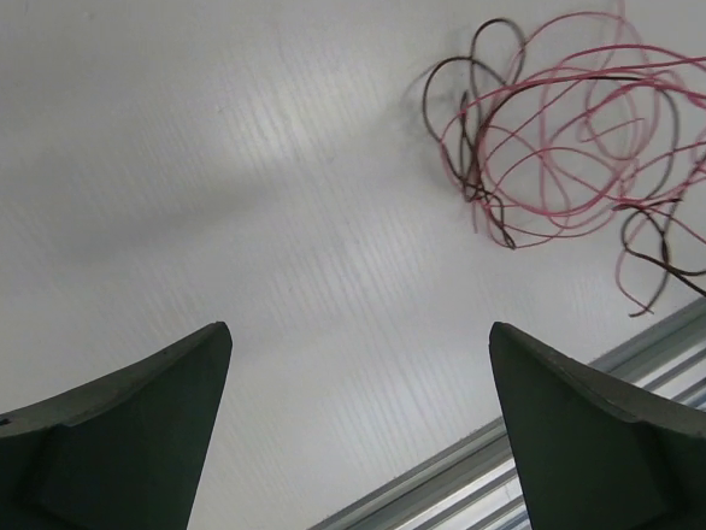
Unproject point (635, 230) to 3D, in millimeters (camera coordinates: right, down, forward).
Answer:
(195, -24, 322)

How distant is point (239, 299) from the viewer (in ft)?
0.813

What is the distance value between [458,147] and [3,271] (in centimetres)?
23.3

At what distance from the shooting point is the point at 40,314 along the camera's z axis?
0.722 ft

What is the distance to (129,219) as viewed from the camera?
0.222 meters

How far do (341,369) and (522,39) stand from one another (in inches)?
8.39

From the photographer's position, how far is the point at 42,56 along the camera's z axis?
0.645ft

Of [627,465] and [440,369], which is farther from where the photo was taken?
[440,369]

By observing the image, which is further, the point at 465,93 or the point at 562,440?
the point at 465,93

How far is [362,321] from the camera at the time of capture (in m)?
0.273

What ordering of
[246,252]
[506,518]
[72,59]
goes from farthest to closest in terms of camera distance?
[506,518]
[246,252]
[72,59]

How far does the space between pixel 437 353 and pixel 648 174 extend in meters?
0.188

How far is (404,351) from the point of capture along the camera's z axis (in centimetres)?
28.8

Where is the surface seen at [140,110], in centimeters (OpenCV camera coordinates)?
(-9.6, -6.9, 21.2)

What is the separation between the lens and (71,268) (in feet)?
0.719

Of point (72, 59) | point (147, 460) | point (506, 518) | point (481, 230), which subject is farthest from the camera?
point (506, 518)

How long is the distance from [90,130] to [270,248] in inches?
3.78

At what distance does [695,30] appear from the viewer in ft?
0.968

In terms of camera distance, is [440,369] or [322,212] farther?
[440,369]

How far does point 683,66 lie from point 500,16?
141 mm

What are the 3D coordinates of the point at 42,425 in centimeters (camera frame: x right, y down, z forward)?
(-4.7, 2.5, 7.0)

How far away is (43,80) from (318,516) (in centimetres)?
28.4

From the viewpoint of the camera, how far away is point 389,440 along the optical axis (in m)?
0.303
